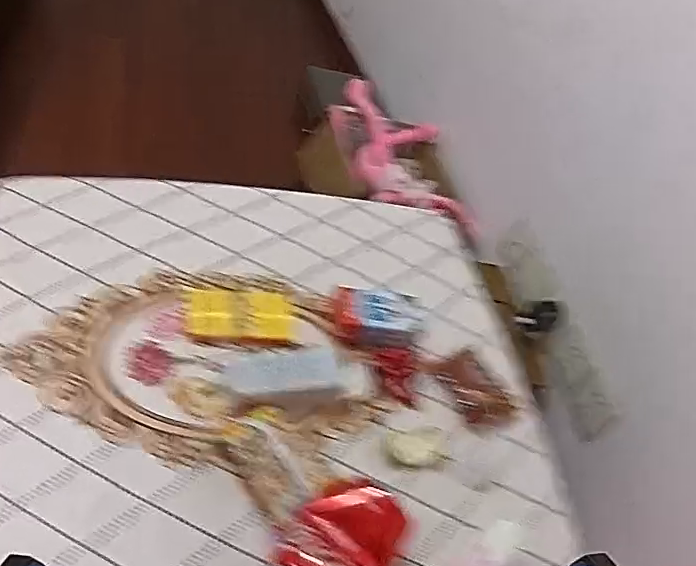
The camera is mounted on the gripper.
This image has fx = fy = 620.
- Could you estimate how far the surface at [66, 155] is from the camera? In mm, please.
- 1276mm from the camera.
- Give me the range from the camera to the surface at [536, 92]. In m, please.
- 1.103m or so.
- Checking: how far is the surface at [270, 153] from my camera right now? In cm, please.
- I'd estimate 151.9cm.
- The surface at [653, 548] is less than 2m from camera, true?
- yes
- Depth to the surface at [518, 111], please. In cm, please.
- Looks like 115.4cm.
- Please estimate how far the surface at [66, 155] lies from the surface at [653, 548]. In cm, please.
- Roughly 138.1cm.
